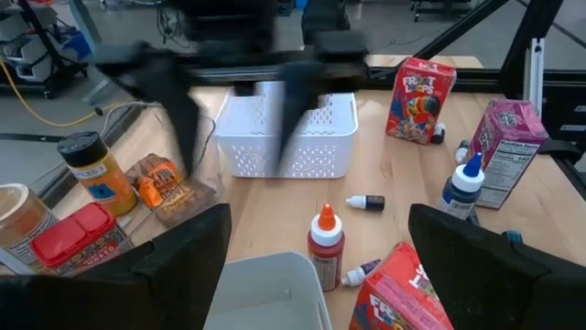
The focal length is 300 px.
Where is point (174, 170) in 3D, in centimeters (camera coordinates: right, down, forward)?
(-18.0, 0.5, 44.1)

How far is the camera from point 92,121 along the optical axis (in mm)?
2185

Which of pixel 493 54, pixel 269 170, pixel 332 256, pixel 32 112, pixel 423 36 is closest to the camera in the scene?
pixel 332 256

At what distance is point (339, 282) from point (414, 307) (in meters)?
0.146

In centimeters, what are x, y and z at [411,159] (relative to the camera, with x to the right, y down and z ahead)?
(18.0, -1.2, 46.0)

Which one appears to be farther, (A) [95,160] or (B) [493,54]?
(B) [493,54]

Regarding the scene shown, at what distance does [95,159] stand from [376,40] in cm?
325.8

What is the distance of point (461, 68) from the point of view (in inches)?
25.38

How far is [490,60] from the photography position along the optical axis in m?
2.503

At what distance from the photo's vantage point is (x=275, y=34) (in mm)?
201

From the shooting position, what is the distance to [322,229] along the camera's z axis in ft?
0.848

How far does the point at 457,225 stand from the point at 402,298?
0.123m

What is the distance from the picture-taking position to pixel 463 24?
522mm

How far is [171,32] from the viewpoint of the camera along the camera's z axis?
317.6 centimetres

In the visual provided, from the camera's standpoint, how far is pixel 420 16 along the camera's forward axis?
3.607 meters

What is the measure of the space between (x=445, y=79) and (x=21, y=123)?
289.8cm

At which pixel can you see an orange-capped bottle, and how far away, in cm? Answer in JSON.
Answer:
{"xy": [326, 240], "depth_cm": 25.6}

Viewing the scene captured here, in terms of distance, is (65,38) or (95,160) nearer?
(95,160)
